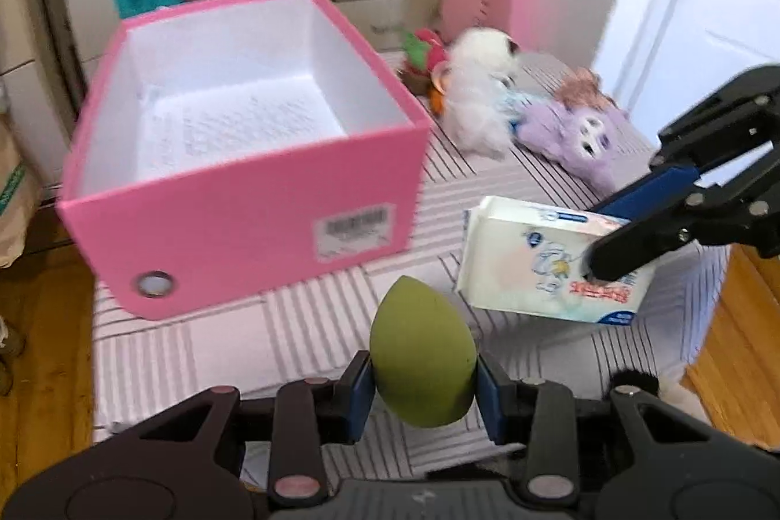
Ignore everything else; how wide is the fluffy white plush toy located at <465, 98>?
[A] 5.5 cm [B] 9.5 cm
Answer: A
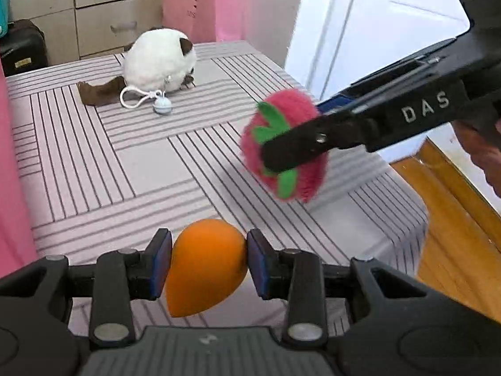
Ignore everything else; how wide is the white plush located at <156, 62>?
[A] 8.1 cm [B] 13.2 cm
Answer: A
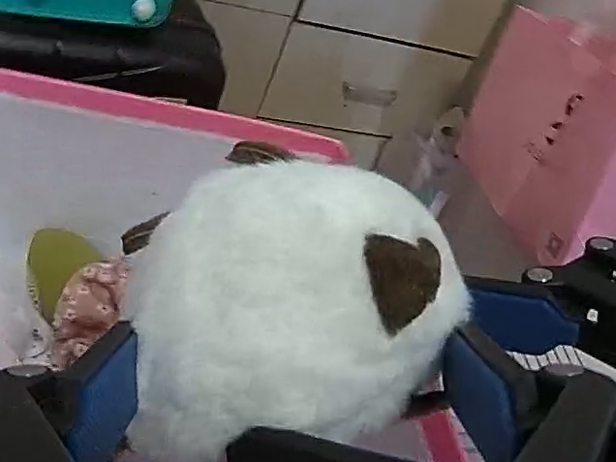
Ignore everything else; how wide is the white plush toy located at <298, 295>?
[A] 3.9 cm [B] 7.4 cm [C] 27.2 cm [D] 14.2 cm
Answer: B
